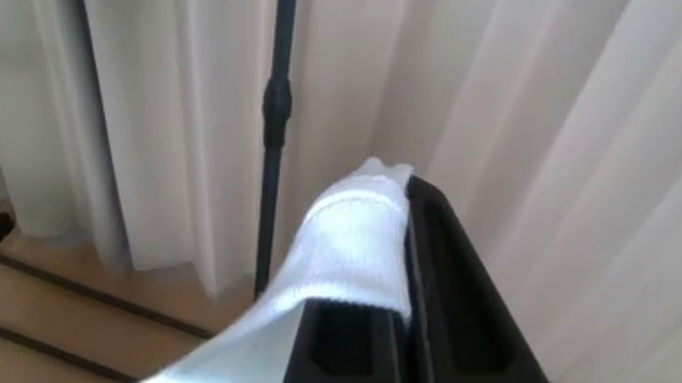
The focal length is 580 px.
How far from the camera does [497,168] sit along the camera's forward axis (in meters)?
0.940

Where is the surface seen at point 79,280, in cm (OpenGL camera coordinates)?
(-62.8, -21.5, -138.9)

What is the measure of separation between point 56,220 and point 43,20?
58.4 cm

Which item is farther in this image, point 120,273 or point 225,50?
point 120,273

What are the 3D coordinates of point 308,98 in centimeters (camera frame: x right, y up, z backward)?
(-4.8, 14.2, -90.7)

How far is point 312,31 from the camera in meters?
0.821

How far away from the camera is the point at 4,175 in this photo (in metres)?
1.279

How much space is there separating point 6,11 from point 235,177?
0.488 metres

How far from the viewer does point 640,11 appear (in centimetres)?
66.8

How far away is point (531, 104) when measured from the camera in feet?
2.749

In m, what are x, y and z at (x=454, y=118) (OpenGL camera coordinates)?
(0.168, 0.106, -0.856)

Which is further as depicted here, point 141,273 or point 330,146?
point 141,273

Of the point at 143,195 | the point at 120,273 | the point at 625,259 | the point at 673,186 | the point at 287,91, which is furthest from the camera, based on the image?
the point at 120,273

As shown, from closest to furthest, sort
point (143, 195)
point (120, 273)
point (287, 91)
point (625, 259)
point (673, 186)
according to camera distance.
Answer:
point (287, 91) < point (673, 186) < point (625, 259) < point (143, 195) < point (120, 273)

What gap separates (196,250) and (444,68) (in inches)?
30.77

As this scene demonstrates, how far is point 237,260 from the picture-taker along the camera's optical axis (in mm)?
1349

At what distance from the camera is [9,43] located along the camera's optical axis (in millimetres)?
1064

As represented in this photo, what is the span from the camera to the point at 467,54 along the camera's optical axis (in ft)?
2.552

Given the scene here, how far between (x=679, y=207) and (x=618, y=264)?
160mm

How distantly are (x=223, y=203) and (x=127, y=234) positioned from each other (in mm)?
269

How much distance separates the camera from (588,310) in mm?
1084

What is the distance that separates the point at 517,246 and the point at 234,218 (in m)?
0.583
